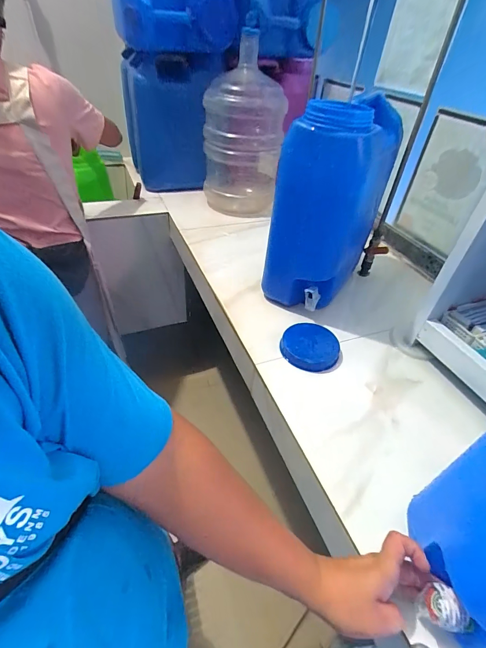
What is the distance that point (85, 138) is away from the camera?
3.091 feet

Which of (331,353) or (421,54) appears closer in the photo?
(331,353)

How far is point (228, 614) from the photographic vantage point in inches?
51.81

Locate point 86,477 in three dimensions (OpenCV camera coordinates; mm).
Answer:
(-113, 111, 242)

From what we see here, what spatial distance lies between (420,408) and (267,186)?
88.8cm

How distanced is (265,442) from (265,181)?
4.006 ft

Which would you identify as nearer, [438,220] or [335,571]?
[335,571]

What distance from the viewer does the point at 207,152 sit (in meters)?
1.090

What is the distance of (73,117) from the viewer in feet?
2.876

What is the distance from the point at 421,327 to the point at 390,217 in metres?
0.533

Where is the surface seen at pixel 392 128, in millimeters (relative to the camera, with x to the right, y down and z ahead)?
(296, -388, 665)

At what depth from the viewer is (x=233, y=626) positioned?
1.281 m

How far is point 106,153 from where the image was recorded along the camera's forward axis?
1.509m

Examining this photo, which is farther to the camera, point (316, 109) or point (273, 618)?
point (273, 618)

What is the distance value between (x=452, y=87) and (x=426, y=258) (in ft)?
1.370

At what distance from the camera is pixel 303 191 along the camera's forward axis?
2.139 feet

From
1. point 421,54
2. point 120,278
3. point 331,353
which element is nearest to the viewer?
point 331,353

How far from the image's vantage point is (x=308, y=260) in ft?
2.340

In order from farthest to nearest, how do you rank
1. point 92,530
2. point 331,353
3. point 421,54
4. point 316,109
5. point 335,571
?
1. point 421,54
2. point 331,353
3. point 316,109
4. point 335,571
5. point 92,530

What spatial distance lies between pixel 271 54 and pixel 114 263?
916 millimetres

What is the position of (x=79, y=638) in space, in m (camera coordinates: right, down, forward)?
(-0.121, 0.232, 0.248)

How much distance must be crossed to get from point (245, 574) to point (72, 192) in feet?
3.012

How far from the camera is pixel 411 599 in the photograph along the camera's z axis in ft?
1.332
